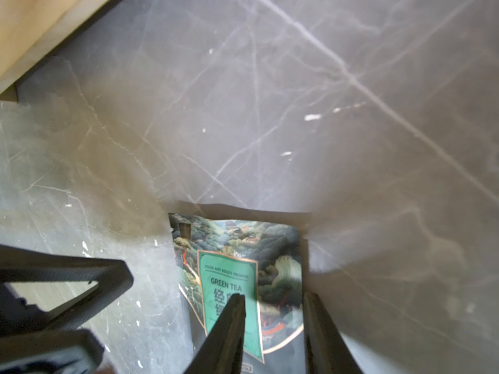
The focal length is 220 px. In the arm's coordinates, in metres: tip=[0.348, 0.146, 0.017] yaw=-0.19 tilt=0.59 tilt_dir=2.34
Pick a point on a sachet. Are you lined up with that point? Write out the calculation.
Sachet: at (233, 272)
Where the gripper would land: (282, 291)
Offset right in the image ≈ -0.030 m
Offset up in the image ≈ 0.001 m
Image right, in the arm's axes = (cos(yaw), sin(yaw)) = (cos(-0.19), sin(-0.19)) = (0.982, -0.189)
Image up, in the arm's axes = (-sin(yaw), cos(yaw)) = (0.189, 0.982)
Move = offset right · image right + offset up · image up = -0.030 · (0.982, -0.189) + 0.001 · (0.189, 0.982) = (-0.029, 0.007) m
Goal = tip + move = (0.348, 0.146) + (-0.029, 0.007) = (0.319, 0.153) m
Length of the move = √((-0.029)² + 0.007²) = 0.030 m
Lined up (within 0.02 m)? 0.030 ≥ 0.02, so no
